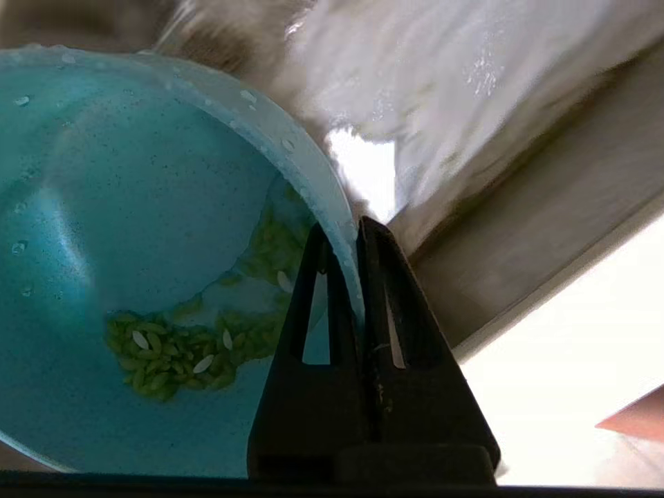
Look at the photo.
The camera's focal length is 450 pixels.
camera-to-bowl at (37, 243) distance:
156 mm
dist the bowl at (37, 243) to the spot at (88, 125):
50 mm
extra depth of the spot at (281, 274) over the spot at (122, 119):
24 mm
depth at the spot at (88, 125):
139 mm
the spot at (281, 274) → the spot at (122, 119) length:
75 mm
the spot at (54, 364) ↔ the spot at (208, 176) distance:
89 mm
